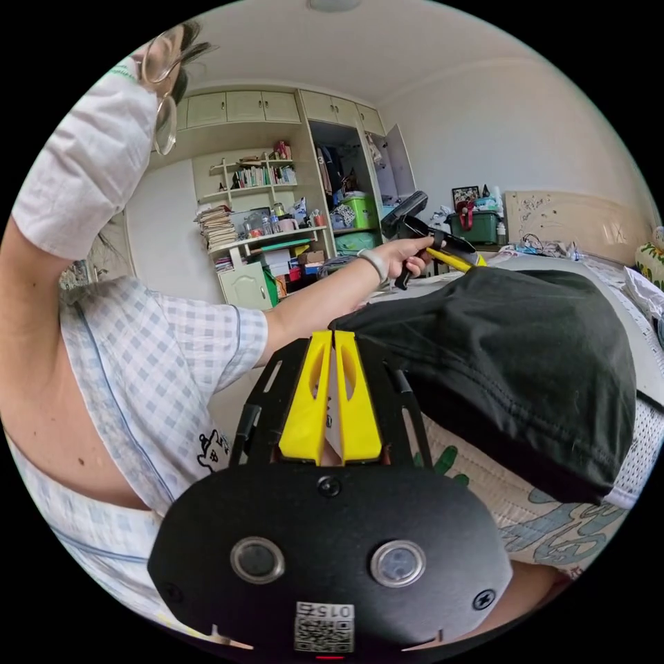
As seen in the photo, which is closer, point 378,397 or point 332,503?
point 332,503

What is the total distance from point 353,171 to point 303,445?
10.780ft

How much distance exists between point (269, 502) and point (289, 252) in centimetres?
256.5

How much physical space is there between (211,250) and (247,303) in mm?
629

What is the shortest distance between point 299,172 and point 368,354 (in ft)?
9.436

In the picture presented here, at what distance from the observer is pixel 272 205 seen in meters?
2.102

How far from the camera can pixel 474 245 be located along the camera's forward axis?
1.636 metres

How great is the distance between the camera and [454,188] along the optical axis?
1.782 meters

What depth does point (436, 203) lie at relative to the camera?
206.1 centimetres

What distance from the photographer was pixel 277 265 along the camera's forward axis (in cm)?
213.1

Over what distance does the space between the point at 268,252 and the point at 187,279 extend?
3.354ft

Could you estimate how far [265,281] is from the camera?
202.3cm

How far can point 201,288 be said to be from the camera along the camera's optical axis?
1.961 meters

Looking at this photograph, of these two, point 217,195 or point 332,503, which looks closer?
point 332,503

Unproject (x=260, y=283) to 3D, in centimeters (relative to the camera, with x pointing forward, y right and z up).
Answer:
(182.3, -71.0, 53.5)

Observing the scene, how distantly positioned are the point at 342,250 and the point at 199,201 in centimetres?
189.3

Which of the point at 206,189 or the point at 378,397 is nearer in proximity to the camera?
the point at 378,397

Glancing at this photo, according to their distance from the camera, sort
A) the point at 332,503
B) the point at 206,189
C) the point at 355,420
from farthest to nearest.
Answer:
the point at 206,189 > the point at 355,420 > the point at 332,503

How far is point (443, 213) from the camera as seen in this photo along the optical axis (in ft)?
5.813

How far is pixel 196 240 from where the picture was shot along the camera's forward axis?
1.799 metres

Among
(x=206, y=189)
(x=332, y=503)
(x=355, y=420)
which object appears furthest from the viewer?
(x=206, y=189)

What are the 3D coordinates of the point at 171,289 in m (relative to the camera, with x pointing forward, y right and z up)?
(1.755, -1.848, 0.547)

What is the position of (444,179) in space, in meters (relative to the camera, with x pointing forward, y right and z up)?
(1.814, 1.489, 2.079)
